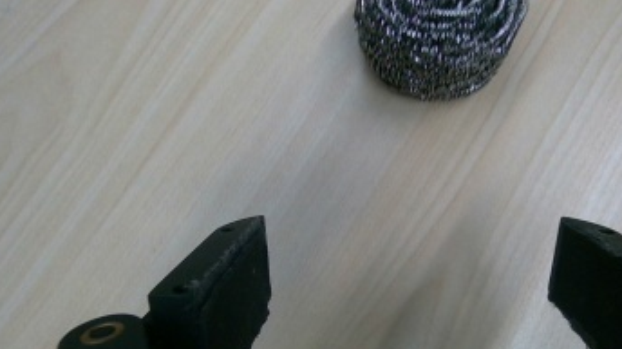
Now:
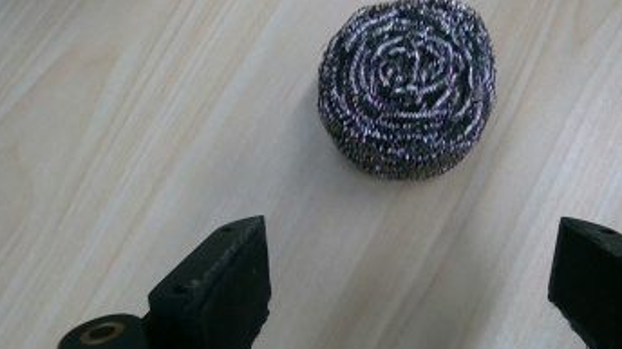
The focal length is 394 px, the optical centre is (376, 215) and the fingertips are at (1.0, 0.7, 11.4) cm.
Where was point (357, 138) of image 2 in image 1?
[392, 37]
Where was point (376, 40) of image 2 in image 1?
out of view
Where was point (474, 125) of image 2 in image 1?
[506, 29]
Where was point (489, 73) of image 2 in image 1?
out of view
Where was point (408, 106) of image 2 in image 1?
[445, 3]
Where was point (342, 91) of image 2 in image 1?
out of view
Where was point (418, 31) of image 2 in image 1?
out of view
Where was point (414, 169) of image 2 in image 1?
[444, 79]
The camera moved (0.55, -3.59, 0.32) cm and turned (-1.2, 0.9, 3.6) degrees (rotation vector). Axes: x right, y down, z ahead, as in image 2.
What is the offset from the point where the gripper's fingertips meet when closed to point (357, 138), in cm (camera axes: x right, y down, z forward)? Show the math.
Match in image 1: (392, 37)
Lens distortion: small
Corrected for the turn = (392, 37) rotated by (1.2, -0.9, -3.6) degrees = (374, 27)
Disparity in y = 27 - 138 = -111 px
Pixels from centre = 27 - 215 = -188 px
Depth = (focal length · move down - pixels from centre · move ahead) / disparity = (394 · (-3.59) - (-188) · 0.32) / (-111) = (-1414.46 - (-60.16)) / (-111) = -1354.3 / (-111) = 12.2 cm
Right of the camera = (x - centre x) · depth / focal length = (357 - 376) · 12.2 / 394 = -0.6 cm
Down from the camera = (y - centre y) · depth / focal length = (138 - 215) · 12.2 / 394 = -2.4 cm
Offset = (right, down, depth) - fingertips = (-0.6, -2.4, 12.2) - (1.0, 0.7, 11.4) = (-1.6, -3.1, 0.8) cm
Between the fingers? no
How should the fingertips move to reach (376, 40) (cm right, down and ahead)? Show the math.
Match in image 1: out of view, so can't triangulate
Depth ≈ 12.0 cm
Right of the camera = (x - centre x) · depth / focal length = (376 - 376) · 12.0 / 394 = 0.0 cm
Down from the camera = (y - centre y) · depth / focal length = (40 - 215) · 12.0 / 394 = -5.3 cm
Offset = (right, down, depth) - fingertips = (0.0, -5.3, 12.0) - (1.0, 0.7, 11.4) = (-1.0, -6.0, 0.6) cm
Between the fingers? no
